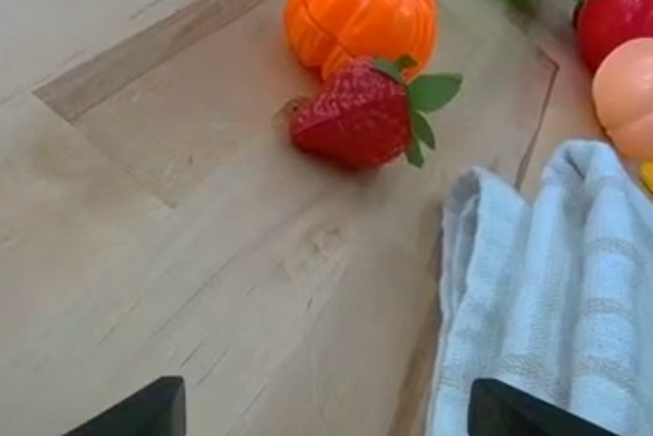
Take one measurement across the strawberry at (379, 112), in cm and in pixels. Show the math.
Physical span ≈ 3.6 cm
Edge pixels: (320, 91), (432, 131)
Apparent span = √((432 − 320)² + (131 − 91)²) = 119 px
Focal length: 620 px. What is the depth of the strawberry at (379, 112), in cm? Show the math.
Distance = focal length × physical span / apparent span = 620 × 3.6 / 119 = 18.8 cm
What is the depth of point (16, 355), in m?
0.114
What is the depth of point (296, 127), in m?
0.179
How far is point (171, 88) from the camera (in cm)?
17.0
